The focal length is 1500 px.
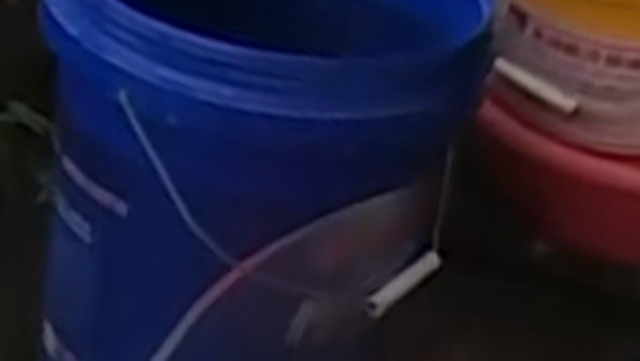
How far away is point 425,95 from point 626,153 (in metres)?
0.304

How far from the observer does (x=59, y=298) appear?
1098 millimetres

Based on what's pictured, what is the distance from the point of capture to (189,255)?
3.192 feet

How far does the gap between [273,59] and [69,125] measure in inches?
8.29

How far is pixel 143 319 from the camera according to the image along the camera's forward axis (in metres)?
1.014

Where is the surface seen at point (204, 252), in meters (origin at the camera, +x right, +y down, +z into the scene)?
(-0.075, 0.047, 0.969)

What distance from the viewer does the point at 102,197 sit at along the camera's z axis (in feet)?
3.282

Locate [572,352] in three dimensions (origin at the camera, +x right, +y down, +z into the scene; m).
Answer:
(0.196, 0.133, 1.182)

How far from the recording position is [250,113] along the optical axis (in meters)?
0.913

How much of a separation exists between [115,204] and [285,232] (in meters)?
0.119

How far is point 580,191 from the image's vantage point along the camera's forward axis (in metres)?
1.215

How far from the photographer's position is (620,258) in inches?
49.64

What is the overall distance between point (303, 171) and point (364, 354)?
183 millimetres

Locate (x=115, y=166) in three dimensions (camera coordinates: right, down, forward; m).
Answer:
(-0.133, -0.009, 0.973)

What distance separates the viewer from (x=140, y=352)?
102.5cm

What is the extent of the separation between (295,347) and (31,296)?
23.3cm

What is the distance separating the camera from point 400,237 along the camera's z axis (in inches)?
40.48

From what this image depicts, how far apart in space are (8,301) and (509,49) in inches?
17.20
